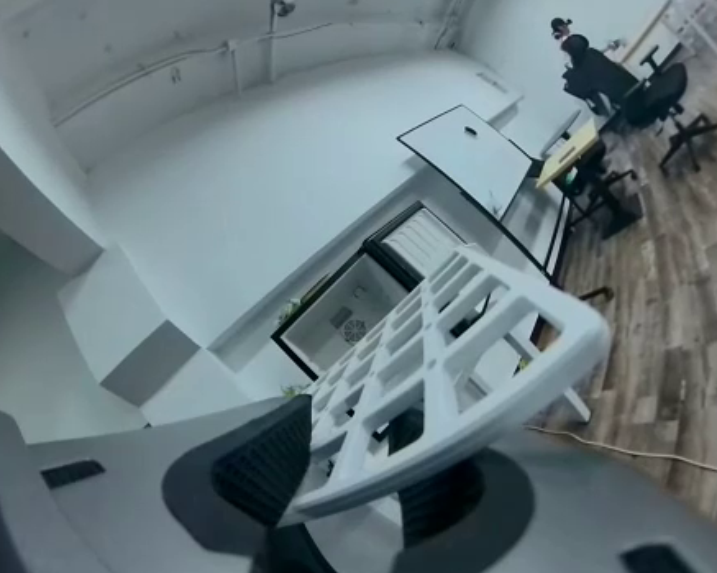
Query: Seen from the camera, which is farther off, the point at (440, 89) or the point at (453, 125)?
Result: The point at (440, 89).
Query: Find the real distance, not the image one, between the point at (440, 89) and the point at (529, 194).
Result: Roughly 4.9ft.
Query: Do you think the point at (529, 194) or the point at (440, 64) is closer to the camera?
Result: The point at (529, 194).
